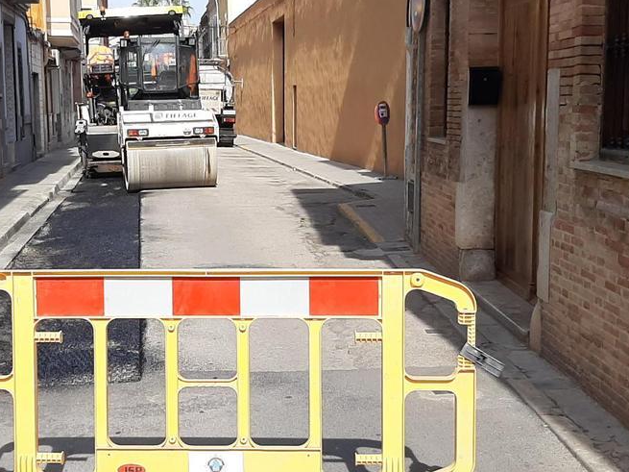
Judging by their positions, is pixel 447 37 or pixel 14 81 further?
pixel 14 81

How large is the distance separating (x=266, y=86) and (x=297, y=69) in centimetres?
760

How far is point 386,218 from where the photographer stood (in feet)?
49.0

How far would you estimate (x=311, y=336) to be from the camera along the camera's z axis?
4.30m

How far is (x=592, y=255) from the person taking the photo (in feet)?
20.8

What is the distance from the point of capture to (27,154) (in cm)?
2818

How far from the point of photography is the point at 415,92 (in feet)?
39.1

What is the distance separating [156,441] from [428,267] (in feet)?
20.0

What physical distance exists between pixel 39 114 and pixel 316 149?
9.23 m

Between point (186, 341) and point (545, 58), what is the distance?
12.4 ft

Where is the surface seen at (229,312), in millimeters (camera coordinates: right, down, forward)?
(-364, 327, 4279)

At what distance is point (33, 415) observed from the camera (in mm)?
4315

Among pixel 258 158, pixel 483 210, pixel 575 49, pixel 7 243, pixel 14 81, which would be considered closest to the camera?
pixel 575 49

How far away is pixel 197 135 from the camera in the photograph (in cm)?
1939

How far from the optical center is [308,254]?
12162 mm

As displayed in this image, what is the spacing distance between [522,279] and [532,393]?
2.88 m

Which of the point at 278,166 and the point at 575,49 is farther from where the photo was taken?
the point at 278,166

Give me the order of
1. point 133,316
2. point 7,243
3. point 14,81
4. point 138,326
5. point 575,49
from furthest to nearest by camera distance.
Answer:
point 14,81 → point 7,243 → point 138,326 → point 575,49 → point 133,316

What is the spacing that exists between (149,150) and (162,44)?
17.0 ft

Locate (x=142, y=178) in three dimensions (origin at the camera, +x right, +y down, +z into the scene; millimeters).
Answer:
(-3297, -1107, 19173)

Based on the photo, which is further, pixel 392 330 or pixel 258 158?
pixel 258 158

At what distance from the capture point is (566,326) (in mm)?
6858

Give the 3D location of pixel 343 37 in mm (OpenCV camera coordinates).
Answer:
(759, -5338, 27299)
